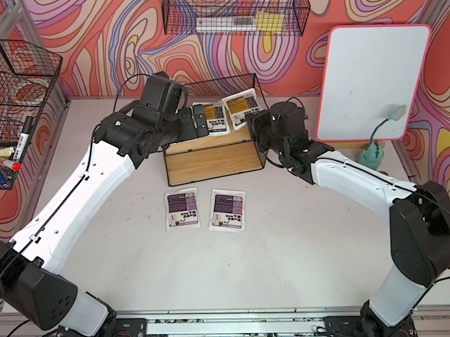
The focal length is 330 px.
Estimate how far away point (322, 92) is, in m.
0.976
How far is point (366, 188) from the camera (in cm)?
54.1
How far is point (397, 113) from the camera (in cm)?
92.0
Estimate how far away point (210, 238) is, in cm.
89.6
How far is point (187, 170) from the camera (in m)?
1.026
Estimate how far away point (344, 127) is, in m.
1.024
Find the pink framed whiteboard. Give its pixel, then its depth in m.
(363, 80), 0.963 m
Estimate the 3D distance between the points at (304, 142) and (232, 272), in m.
0.388
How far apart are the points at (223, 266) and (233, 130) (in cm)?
34.9
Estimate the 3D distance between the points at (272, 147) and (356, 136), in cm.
42.4
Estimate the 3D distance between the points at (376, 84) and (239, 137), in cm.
43.3
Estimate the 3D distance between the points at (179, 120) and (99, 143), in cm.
20.9
